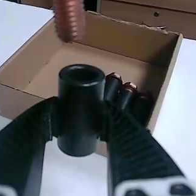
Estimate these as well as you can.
Query: Do you know how wide the black sleeve at (81,99) is?
Result: About 2.0 cm, judging by the image.
Query: Work out how long the black sleeve at (81,99) is.
Result: Somewhere around 4.4 cm.
